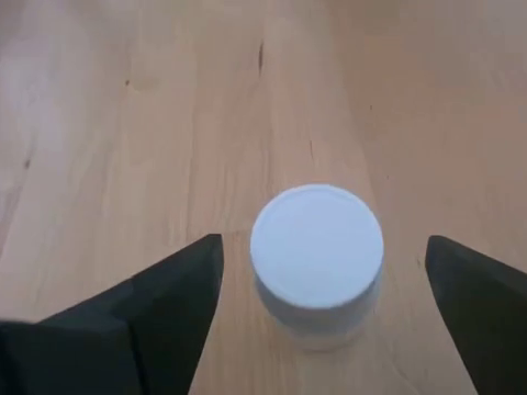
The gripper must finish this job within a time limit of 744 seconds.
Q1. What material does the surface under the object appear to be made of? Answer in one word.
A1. Wood

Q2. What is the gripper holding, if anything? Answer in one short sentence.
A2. The gripper does not appear to be holding anything.

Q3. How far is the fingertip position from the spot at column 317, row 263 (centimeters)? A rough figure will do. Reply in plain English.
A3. About 2cm straight-line.

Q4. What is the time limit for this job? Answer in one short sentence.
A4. The time limit is 744 seconds.

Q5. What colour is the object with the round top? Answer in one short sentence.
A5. The object with the round top is white.

